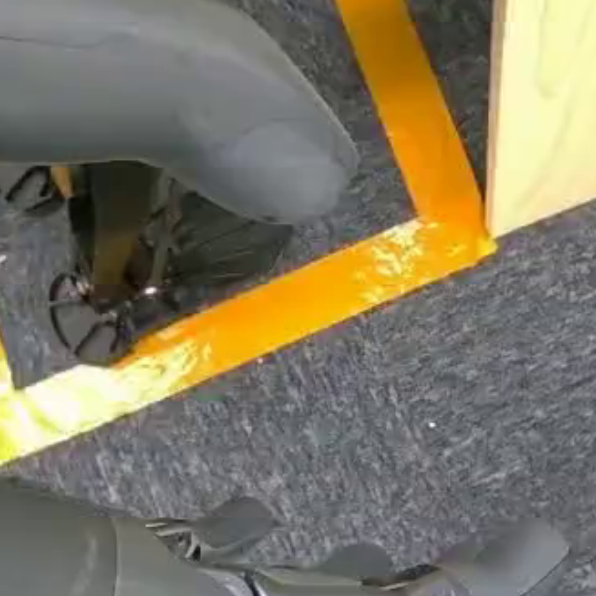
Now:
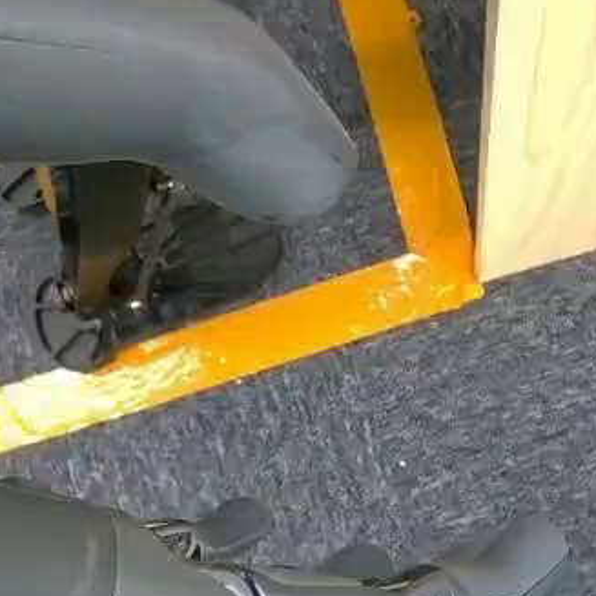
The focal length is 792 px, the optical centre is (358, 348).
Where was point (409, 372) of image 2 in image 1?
[429, 334]
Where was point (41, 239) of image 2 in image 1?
[48, 239]
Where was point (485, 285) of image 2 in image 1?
[498, 240]
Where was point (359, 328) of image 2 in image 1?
[376, 295]
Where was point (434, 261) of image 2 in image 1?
[445, 222]
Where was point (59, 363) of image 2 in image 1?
[78, 359]
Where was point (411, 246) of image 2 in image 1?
[419, 210]
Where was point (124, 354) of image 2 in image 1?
[143, 344]
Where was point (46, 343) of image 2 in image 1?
[64, 340]
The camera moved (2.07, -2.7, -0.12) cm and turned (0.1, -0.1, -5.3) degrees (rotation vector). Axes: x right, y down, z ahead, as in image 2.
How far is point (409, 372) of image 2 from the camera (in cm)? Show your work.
In image 1: (429, 334)
Lens distortion: small
Corrected for the turn = (429, 334) rotated by (-0.1, 0.1, 5.3) degrees = (431, 342)
Shift in y = 342 − 372 = -30 px
Pixels from centre = 342 − 348 = -6 px
Depth = (focal length × move down − pixels from centre × move ahead) ÷ shift = (792 × (-2.7) − (-6) × (-0.12)) ÷ (-30) = (-2138.4 − 0.72) ÷ (-30) = -2139.12 ÷ (-30) = 71.3 cm
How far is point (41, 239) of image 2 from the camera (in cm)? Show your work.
In image 1: (48, 239)
Lens distortion: small
Corrected for the turn = (48, 239) rotated by (-0.1, 0.1, 5.3) degrees = (61, 212)
Shift in y = 212 − 239 = -27 px
Pixels from centre = 212 − 348 = -136 px
Depth = (focal length × move down − pixels from centre × move ahead) ÷ shift = (792 × (-2.7) − (-136) × (-0.12)) ÷ (-27) = (-2138.4 − 16.32) ÷ (-27) = -2154.72 ÷ (-27) = 79.8 cm
